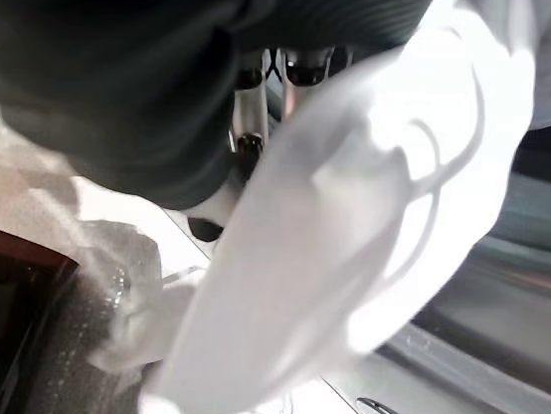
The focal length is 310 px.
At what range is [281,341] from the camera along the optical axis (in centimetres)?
10.6

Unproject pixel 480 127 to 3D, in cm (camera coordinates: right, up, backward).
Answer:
(6.9, 2.6, -11.2)

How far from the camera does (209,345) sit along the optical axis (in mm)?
107

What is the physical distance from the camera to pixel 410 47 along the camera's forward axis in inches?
3.53

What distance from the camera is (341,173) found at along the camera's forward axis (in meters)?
0.095

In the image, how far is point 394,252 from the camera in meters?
0.105

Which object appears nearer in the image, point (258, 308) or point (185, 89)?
point (185, 89)

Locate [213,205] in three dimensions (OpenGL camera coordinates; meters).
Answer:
(-0.021, 0.000, -0.102)

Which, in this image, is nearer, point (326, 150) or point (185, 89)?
point (185, 89)

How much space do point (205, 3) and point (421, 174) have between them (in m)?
0.080

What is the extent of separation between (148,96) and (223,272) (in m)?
0.060

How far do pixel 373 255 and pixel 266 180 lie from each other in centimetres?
4.2

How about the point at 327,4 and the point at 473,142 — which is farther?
the point at 473,142

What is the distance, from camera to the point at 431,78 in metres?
0.096

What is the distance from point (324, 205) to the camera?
9.6 cm

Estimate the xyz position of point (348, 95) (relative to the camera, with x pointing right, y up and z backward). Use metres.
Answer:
(0.020, 0.030, -0.088)

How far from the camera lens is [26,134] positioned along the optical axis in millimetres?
63

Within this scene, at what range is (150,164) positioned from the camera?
7.3cm

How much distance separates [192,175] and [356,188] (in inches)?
1.89

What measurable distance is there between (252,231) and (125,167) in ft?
0.134

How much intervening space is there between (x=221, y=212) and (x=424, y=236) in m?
0.069
